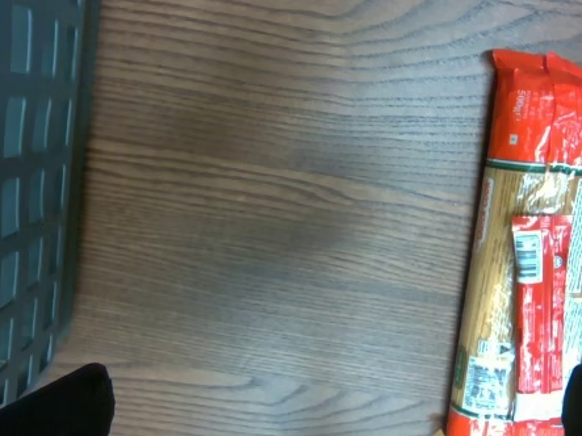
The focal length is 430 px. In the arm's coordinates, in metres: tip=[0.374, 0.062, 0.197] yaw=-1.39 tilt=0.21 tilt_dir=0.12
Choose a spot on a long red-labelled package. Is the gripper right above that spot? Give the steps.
Long red-labelled package: at (561, 113)
Spot straight below the gripper: (326, 213)
Error right in the image ≈ 0.136 m
Error up in the image ≈ 0.068 m
Image right, in the arm's axes = (cos(yaw), sin(yaw)) = (cos(-1.39), sin(-1.39)) = (0.180, -0.984)
Image up, in the arm's axes = (-sin(yaw), cos(yaw)) = (0.984, 0.180)
Move = error right × image right + error up × image up = 0.136 × (0.180, -0.984) + 0.068 × (0.984, 0.180) = (0.091, -0.122) m
Goal = tip + move = (0.374, 0.062) + (0.091, -0.122) = (0.465, -0.060) m
Distance to move = √(0.091² + (-0.122)²) = 0.152 m
Lined up (within 0.02 m)? 0.152 ≥ 0.02, so no
